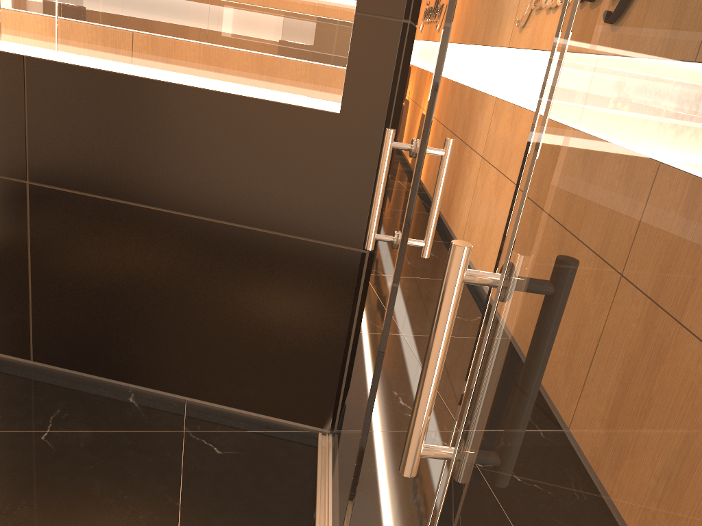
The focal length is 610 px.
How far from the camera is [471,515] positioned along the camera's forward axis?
630mm

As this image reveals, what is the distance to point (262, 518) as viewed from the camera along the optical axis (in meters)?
2.28

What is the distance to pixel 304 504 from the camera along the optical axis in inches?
93.9

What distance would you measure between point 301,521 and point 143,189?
1467 millimetres

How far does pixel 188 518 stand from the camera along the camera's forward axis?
7.30ft

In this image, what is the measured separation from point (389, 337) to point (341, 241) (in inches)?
60.3

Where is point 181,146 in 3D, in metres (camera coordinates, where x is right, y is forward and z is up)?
(-0.68, 2.43, 0.47)

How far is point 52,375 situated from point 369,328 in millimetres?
1830

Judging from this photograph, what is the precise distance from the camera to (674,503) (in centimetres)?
32

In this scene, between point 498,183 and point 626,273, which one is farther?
point 498,183

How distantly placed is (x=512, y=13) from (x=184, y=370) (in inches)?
158

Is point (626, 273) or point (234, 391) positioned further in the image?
point (234, 391)

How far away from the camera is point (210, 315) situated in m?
2.67

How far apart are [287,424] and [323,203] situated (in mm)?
1097

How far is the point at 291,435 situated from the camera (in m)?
2.77

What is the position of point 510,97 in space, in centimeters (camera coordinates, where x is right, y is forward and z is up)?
(126, 479, 130)

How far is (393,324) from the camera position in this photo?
13.3ft

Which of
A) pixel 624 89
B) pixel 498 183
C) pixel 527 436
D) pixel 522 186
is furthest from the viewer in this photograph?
pixel 498 183

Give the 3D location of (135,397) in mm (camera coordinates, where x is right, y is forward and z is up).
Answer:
(-1010, 2849, -631)

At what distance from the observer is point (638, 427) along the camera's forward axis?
1.18 ft

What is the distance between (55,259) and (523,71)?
3.51m

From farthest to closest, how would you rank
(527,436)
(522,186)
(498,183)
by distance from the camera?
(498,183), (522,186), (527,436)

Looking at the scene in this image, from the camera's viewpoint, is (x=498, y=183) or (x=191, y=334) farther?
(x=498, y=183)
